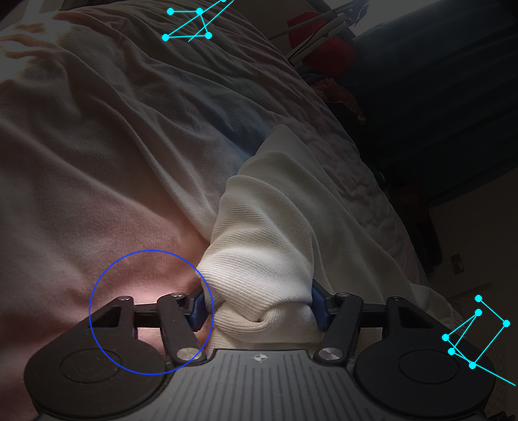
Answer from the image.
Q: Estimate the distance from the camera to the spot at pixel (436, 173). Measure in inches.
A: About 62.8 inches.
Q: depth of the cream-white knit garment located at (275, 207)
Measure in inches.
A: Approximately 5.3 inches.
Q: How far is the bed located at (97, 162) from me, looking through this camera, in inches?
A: The depth is 4.9 inches.
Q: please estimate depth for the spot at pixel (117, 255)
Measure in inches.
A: Maybe 4.8 inches.
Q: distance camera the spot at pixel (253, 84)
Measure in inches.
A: The depth is 13.6 inches.
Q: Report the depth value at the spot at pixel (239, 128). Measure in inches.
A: Somewhere near 10.4 inches.
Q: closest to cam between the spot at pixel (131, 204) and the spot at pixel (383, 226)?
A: The spot at pixel (131, 204) is the nearer one.
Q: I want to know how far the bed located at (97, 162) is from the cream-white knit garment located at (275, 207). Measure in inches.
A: ~4.6 inches
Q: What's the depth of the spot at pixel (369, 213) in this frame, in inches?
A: It's roughly 22.4 inches from the lens.
